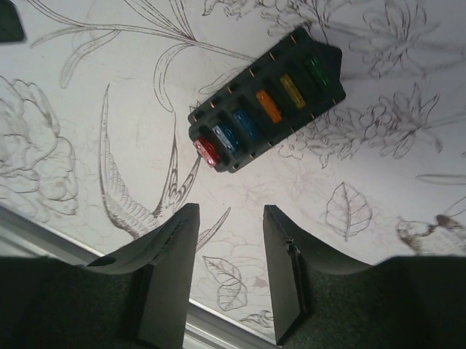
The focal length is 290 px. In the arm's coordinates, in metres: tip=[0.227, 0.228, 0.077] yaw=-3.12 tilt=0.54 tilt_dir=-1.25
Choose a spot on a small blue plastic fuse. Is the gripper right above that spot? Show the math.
Small blue plastic fuse: at (223, 134)
Spot straight below the gripper: (245, 166)
Error right in the image ≈ -0.007 m
Error up in the image ≈ 0.033 m
Image right, in the arm's axes = (cos(yaw), sin(yaw)) = (cos(-3.12), sin(-3.12)) = (-1.000, -0.022)
Image up, in the arm's axes = (-sin(yaw), cos(yaw)) = (0.022, -1.000)
Move = error right × image right + error up × image up = -0.007 × (-1.000, -0.022) + 0.033 × (0.022, -1.000) = (0.008, -0.033) m
New position = tip + move = (0.227, 0.228) + (0.008, -0.033) = (0.235, 0.195) m
Distance to move = √(0.008² + (-0.033)²) = 0.034 m
Lined up (within 0.02 m)? 0.034 ≥ 0.02, so no
